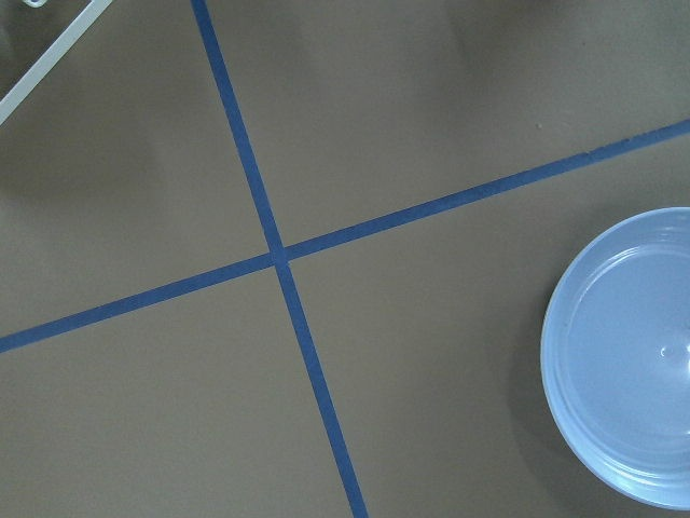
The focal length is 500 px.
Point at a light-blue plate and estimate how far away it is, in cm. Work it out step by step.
Location: (630, 356)
Opposite edges: (615, 225), (615, 489)
Size in the image = 489 - 225 = 264 px
Actual size ~ 18.4 cm
Distance from the camera = focal length * actual size / size in the image = 500 * 18.4 / 264 = 34.8 cm
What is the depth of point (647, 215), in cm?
34.5
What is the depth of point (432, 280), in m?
0.359
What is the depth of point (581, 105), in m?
0.367
